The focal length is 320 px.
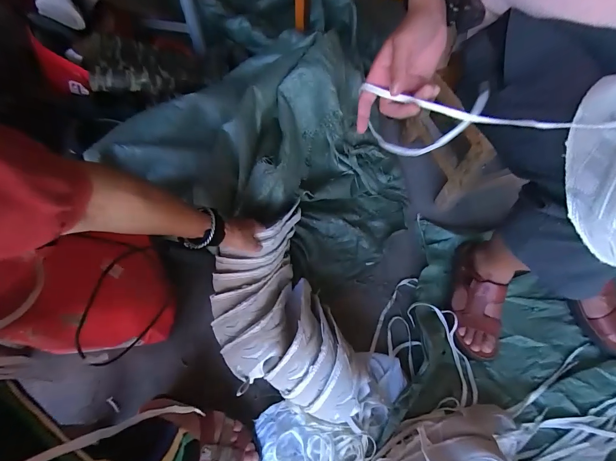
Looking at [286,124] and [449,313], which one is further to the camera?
[286,124]

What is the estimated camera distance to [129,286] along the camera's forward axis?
0.586 meters

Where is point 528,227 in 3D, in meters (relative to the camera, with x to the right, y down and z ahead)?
(0.307, -0.003, 0.441)

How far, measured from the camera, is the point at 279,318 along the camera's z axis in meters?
0.607

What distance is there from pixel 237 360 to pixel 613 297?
32.75 inches

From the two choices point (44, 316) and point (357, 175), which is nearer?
point (44, 316)

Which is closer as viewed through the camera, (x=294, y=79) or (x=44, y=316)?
(x=44, y=316)

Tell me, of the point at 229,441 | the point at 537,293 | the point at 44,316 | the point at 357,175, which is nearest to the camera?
the point at 44,316

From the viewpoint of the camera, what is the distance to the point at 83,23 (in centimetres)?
97.0

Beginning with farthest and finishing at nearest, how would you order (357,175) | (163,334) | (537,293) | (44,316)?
(357,175) > (537,293) > (163,334) > (44,316)

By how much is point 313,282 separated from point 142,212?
0.483 m

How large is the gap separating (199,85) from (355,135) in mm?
572

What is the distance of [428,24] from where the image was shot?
38.1 cm

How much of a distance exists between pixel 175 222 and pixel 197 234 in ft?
0.202

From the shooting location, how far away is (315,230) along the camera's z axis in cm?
86.2

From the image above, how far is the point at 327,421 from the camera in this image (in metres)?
0.585

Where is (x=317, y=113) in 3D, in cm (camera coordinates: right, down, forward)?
(2.7, -32.0, 86.3)

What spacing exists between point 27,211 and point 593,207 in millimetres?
504

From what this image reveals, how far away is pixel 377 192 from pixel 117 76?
957mm

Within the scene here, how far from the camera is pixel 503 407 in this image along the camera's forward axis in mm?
638

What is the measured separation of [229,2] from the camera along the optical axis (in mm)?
2031

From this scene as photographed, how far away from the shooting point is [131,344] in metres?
0.663

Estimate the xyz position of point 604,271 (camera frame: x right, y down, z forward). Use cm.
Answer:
(35.4, 4.9, 37.8)
